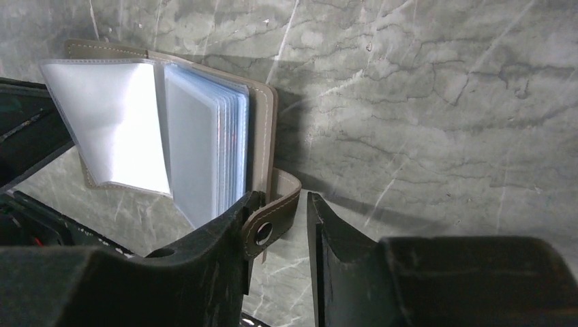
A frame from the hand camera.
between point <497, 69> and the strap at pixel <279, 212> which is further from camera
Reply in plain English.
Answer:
That's the strap at pixel <279, 212>.
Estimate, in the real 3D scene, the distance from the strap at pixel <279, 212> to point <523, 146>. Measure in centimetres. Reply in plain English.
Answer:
Estimated: 9.8 cm.
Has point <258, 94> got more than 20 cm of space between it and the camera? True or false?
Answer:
False
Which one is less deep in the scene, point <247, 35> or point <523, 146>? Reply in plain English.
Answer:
It's point <523, 146>.
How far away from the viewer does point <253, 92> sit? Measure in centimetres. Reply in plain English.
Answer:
I'd say 13.6 cm.
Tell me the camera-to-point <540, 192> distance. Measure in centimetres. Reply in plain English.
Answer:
Point <540, 192> sits about 11.0 cm away.
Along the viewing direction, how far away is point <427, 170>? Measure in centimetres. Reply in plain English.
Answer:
Somewhere near 12.7 cm.
